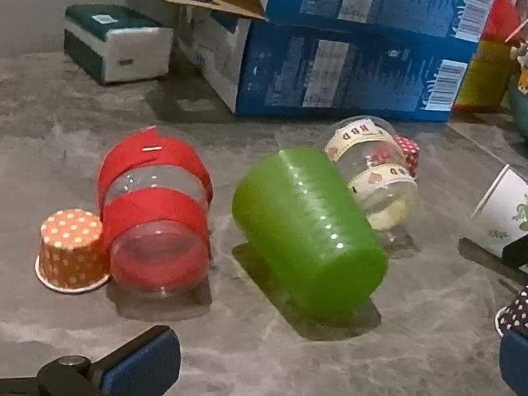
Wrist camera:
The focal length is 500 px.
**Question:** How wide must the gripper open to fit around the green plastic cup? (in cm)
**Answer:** I'd say 5.8 cm.

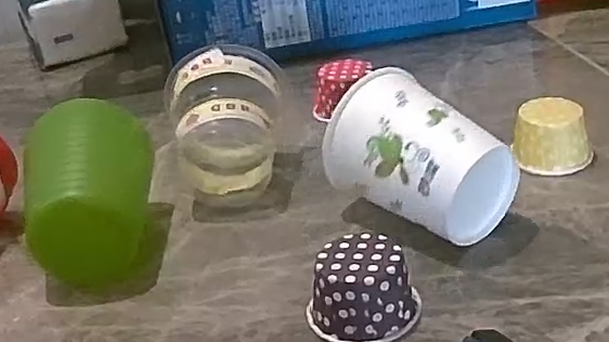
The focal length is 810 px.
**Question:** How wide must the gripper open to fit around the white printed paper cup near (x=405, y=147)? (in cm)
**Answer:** I'd say 5.5 cm.

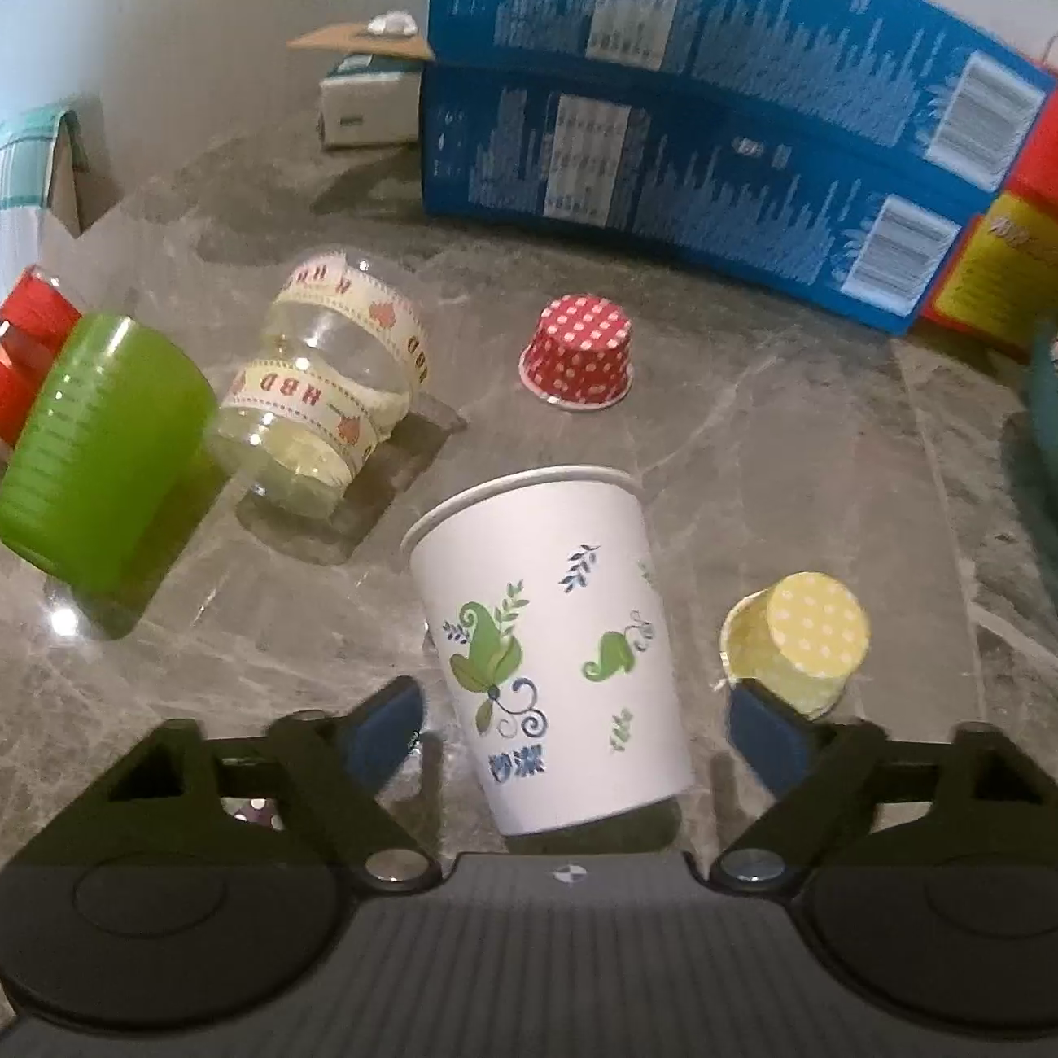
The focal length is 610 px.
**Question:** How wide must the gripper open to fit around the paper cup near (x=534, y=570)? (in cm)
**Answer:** I'd say 5.2 cm.

